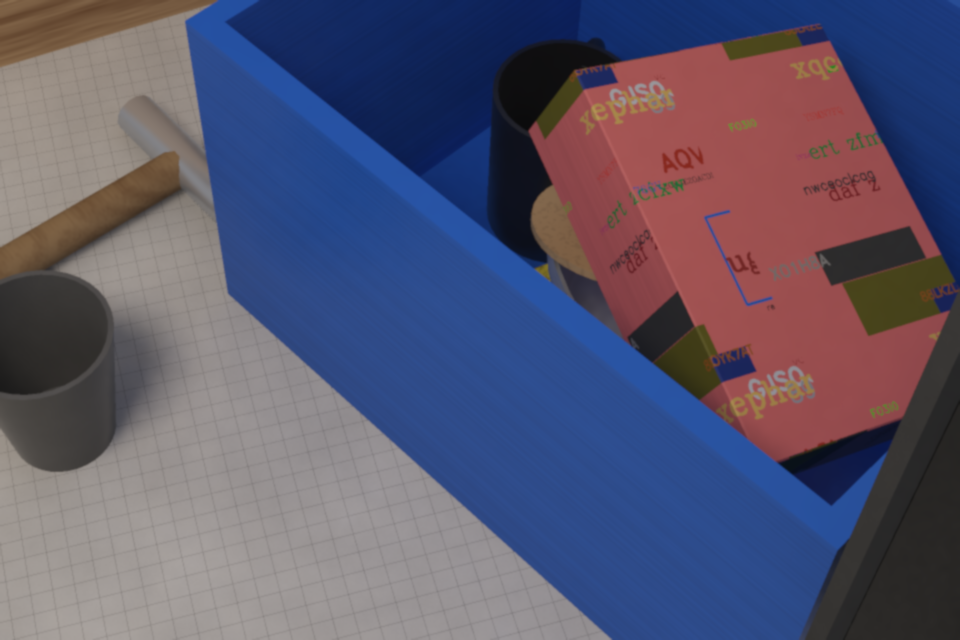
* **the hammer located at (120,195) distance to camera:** 981 mm
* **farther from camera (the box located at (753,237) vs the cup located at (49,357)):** the cup
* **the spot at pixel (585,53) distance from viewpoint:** 953 mm
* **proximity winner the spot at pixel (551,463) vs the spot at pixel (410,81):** the spot at pixel (551,463)
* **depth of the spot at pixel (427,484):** 897 mm
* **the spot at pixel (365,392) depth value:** 899 mm
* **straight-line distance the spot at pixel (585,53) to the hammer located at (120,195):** 290 mm
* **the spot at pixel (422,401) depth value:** 848 mm
